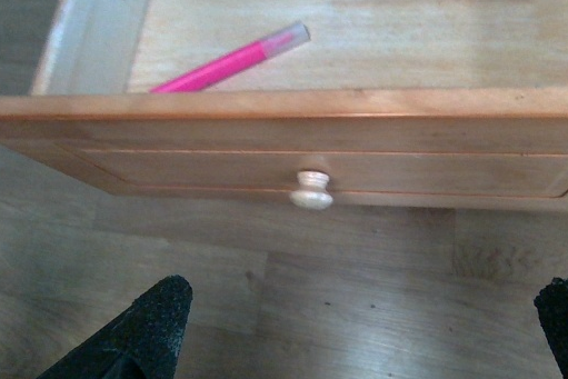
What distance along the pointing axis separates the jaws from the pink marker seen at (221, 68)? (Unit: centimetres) 24.1 centimetres
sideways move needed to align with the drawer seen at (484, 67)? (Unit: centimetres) right 10.1 centimetres
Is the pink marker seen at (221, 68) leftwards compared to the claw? yes
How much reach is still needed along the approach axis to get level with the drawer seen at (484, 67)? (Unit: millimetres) 217 millimetres
